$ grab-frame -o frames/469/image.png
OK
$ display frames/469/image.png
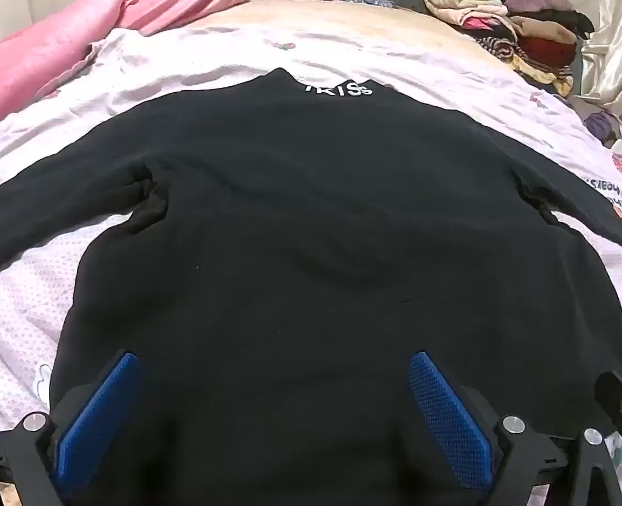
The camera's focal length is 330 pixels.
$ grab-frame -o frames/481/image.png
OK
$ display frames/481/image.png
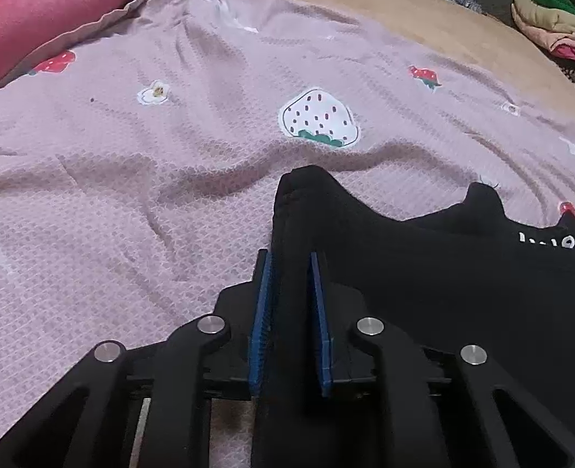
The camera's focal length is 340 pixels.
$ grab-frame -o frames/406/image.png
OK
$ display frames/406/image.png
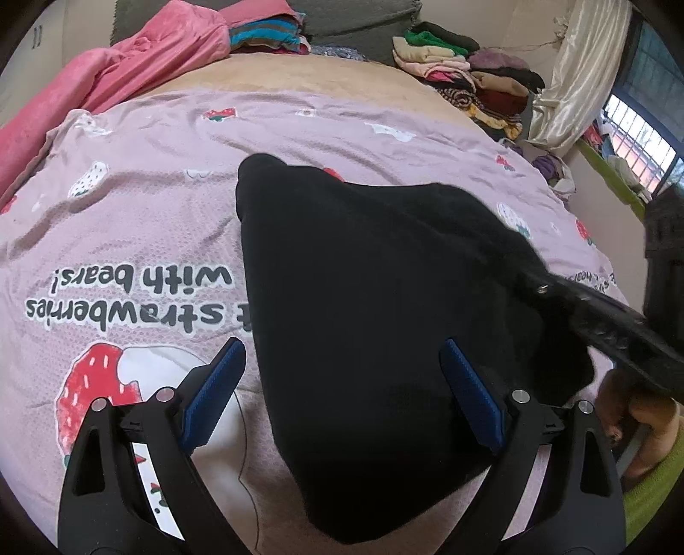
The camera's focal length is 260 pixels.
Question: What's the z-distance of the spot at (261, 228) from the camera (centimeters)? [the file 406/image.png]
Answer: 15.2

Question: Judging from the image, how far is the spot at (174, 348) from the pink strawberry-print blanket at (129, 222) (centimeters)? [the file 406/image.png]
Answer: 13.0

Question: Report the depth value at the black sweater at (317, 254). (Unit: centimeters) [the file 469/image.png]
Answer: 20.7

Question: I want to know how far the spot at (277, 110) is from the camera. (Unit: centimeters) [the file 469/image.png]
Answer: 32.3

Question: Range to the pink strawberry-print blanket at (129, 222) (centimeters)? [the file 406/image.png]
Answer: 17.5

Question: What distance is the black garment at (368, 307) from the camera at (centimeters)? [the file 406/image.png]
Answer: 13.0

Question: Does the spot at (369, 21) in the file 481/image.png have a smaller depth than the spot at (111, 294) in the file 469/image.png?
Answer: no

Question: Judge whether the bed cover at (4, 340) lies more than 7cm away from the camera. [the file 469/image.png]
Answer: yes

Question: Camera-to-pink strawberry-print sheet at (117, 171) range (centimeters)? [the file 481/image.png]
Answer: 16.3

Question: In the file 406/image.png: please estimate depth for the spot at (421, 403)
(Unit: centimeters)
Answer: 10.5

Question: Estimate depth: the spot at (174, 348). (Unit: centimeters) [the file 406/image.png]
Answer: 13.6

